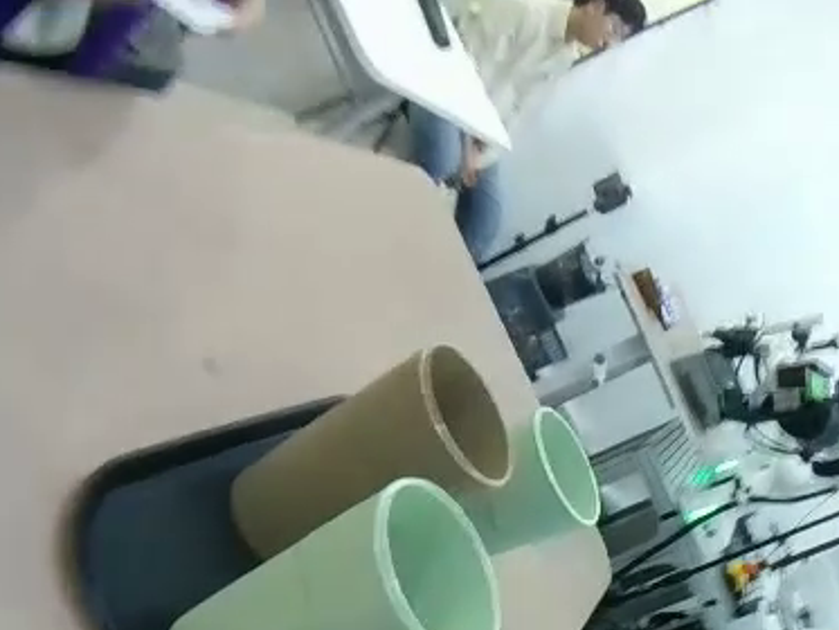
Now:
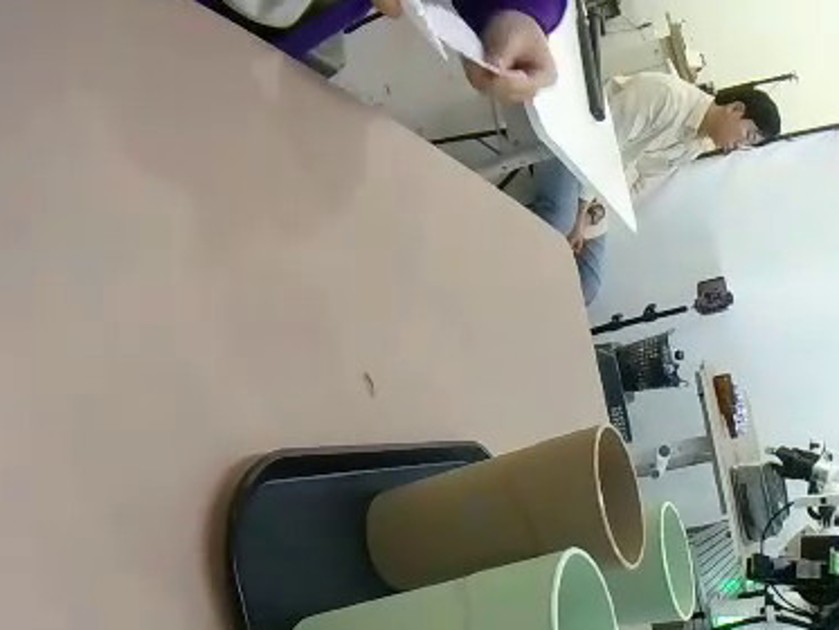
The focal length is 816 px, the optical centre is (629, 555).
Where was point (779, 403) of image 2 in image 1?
[707, 286]
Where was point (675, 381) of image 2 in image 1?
[601, 287]
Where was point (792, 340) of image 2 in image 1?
[709, 221]
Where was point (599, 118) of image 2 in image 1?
[444, 45]
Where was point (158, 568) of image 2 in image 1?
[13, 606]
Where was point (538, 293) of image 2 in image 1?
[400, 231]
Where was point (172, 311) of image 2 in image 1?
out of view
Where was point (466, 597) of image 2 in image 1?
[303, 557]
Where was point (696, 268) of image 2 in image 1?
[596, 172]
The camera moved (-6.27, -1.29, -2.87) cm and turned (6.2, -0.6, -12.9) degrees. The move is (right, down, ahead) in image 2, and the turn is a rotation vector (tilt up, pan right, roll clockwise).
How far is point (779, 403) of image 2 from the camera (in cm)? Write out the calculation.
In image 1: (707, 286)
Lens distortion: too large to triangulate
Depth by eye ≈ 323.1 cm
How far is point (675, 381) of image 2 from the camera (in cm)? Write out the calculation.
In image 1: (601, 287)
Lens distortion: too large to triangulate
Depth by eye ≈ 279.8 cm
